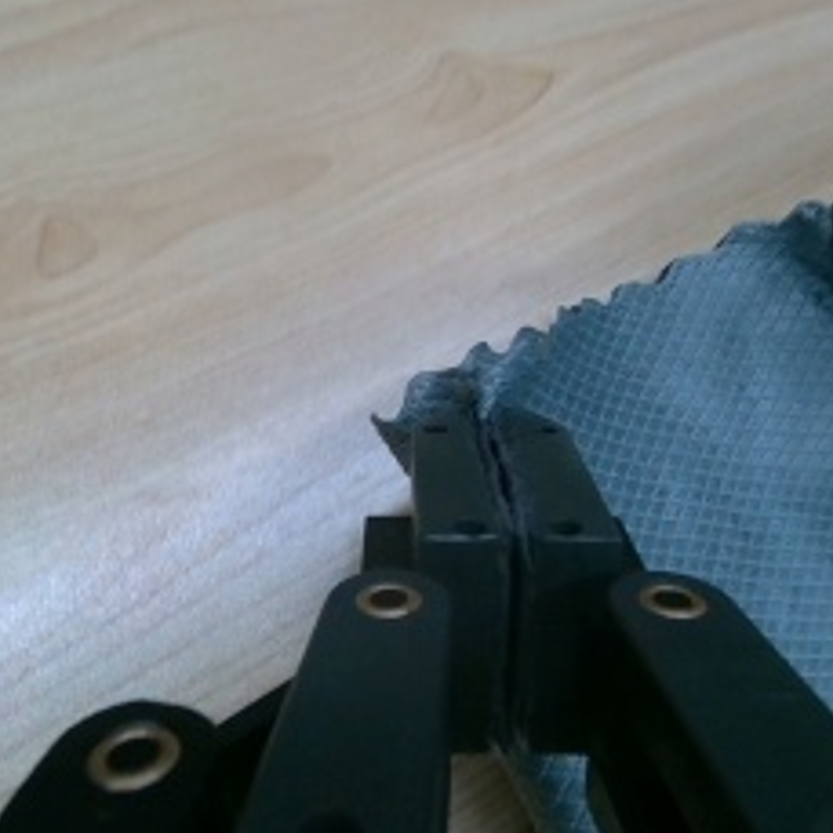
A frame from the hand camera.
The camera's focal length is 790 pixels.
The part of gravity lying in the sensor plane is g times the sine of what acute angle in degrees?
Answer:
30°
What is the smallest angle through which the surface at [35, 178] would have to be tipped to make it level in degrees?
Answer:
0°
